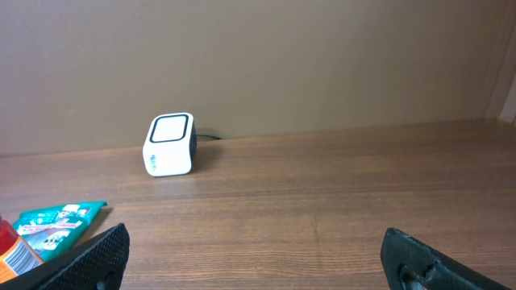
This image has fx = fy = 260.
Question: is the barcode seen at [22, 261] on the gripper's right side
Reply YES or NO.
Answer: NO

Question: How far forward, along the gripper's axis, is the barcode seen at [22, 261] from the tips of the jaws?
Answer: approximately 8 cm

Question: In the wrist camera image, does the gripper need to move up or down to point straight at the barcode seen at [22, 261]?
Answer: down

